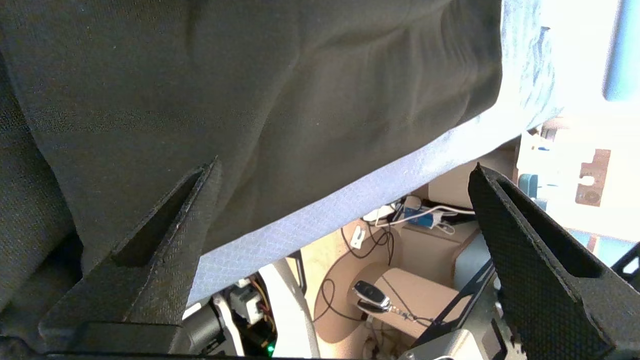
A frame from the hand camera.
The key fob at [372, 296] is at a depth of 0.50 meters.
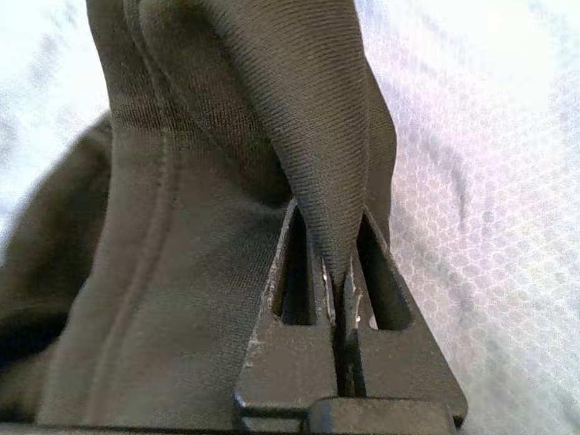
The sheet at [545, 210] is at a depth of 0.23 meters.
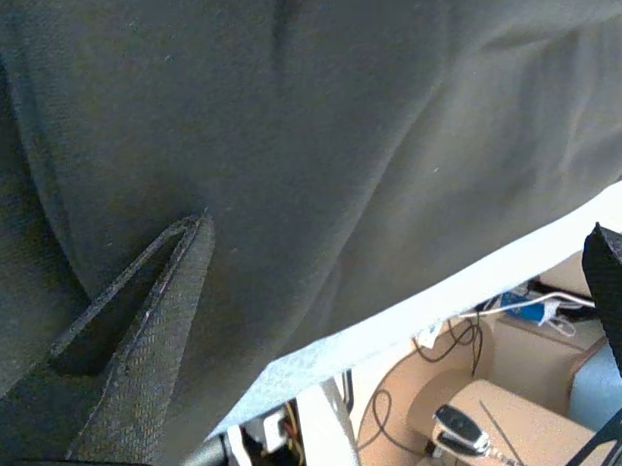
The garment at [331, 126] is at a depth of 0.14 meters.
